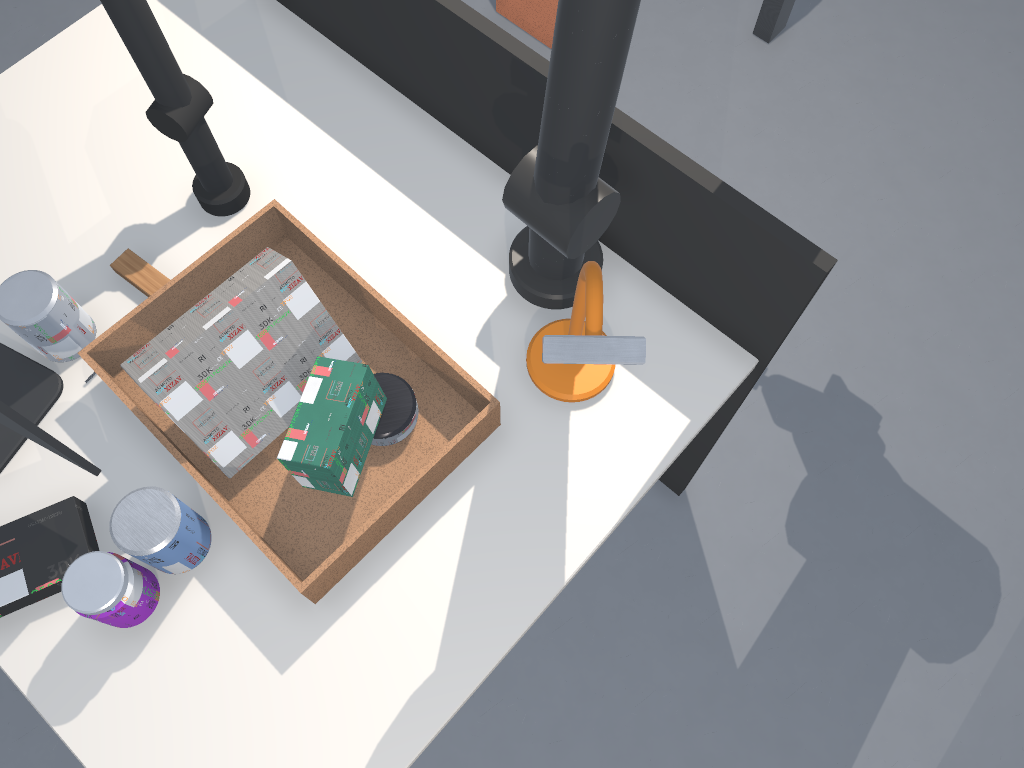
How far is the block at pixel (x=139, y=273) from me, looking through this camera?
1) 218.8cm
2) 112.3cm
2) 112.3cm
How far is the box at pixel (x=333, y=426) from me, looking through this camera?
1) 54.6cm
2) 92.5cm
2) 92.5cm
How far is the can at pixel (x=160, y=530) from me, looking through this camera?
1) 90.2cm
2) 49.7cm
1) 90.2cm
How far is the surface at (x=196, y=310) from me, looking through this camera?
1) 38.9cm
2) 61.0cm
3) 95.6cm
3) 95.6cm
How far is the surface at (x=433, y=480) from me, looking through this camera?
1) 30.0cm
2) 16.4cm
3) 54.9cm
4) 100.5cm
4) 100.5cm
